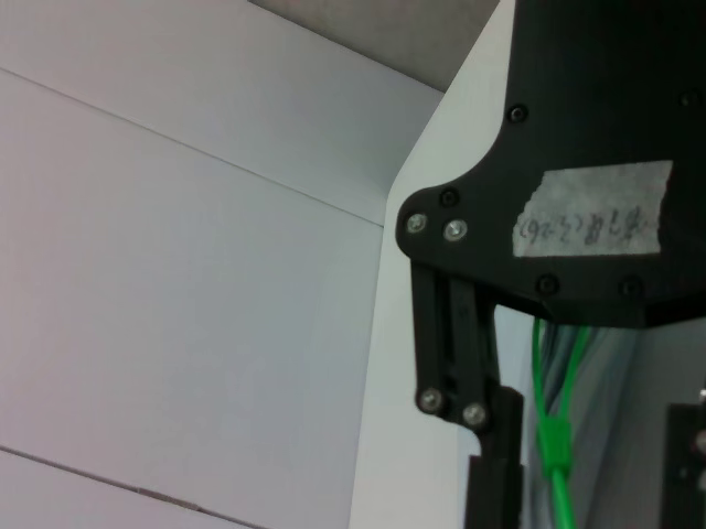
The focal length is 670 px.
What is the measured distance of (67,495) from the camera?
0.482m

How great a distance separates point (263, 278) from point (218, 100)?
283 millimetres

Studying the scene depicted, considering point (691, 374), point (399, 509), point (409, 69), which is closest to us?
point (691, 374)

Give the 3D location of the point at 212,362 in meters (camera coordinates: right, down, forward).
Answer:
(-0.119, 0.085, 0.602)

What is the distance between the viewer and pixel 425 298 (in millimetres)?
148

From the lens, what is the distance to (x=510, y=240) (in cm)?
13.3

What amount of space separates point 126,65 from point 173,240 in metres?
0.277

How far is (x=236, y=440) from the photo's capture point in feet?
1.847

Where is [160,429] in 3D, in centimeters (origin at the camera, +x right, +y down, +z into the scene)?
(-14.8, 13.0, 54.2)

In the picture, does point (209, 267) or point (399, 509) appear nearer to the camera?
point (399, 509)

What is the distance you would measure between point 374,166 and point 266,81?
19.1 centimetres

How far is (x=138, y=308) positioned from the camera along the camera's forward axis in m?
0.608

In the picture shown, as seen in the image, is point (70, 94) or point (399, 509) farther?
point (70, 94)

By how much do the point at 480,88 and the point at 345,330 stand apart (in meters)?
0.278

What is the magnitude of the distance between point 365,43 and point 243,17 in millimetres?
195

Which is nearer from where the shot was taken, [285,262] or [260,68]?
[285,262]

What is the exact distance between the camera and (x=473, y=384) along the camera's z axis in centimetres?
13.9

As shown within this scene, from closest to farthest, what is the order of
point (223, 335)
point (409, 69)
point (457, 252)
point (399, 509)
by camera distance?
1. point (457, 252)
2. point (399, 509)
3. point (223, 335)
4. point (409, 69)

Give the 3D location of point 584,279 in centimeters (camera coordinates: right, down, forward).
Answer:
(4.3, 0.2, 12.2)

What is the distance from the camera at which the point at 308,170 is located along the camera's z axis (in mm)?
845

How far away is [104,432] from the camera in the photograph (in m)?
0.522

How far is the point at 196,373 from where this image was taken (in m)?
0.588

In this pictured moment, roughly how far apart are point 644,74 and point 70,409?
1.646ft
